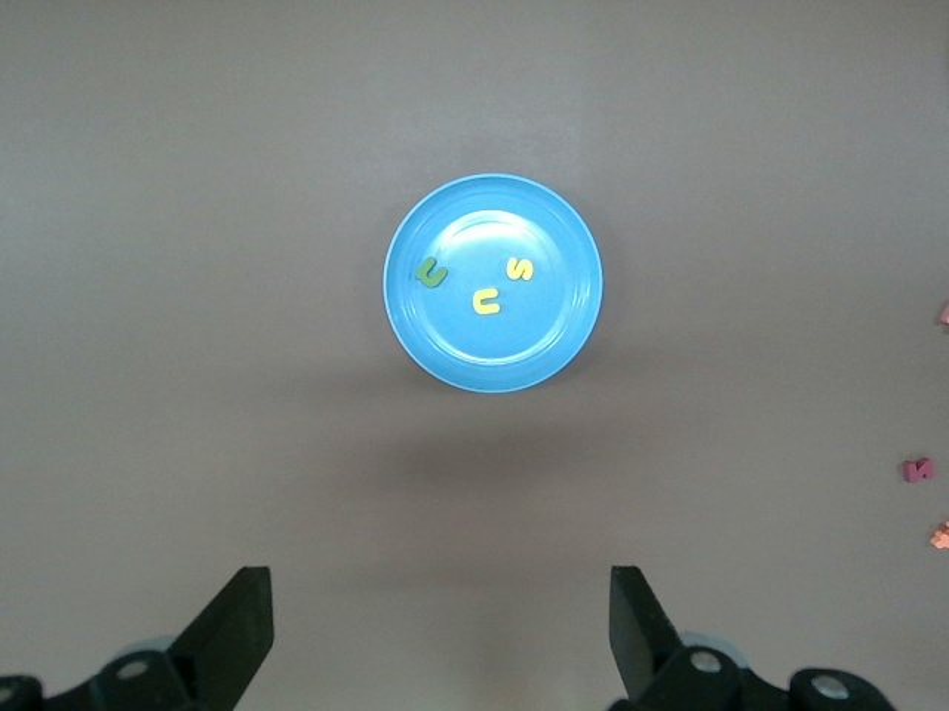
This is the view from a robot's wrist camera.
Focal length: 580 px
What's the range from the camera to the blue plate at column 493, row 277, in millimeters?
It's about 535 millimeters away.
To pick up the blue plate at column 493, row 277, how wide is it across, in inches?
Best guess: 7.8 inches.
